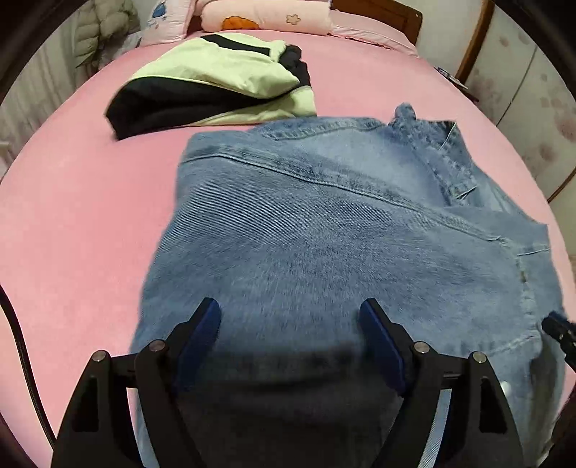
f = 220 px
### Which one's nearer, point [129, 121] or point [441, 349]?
Of point [129, 121] and point [441, 349], nearest the camera position is point [441, 349].

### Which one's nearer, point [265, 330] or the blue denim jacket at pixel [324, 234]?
Of point [265, 330] and the blue denim jacket at pixel [324, 234], nearest the camera position is point [265, 330].

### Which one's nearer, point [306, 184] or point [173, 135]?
Of point [306, 184] and point [173, 135], nearest the camera position is point [306, 184].

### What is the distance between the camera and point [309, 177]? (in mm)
Looking through the camera, point [309, 177] is about 149 millimeters away.

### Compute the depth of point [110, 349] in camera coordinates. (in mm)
In this image, the depth of point [110, 349] is roughly 96 millimeters.

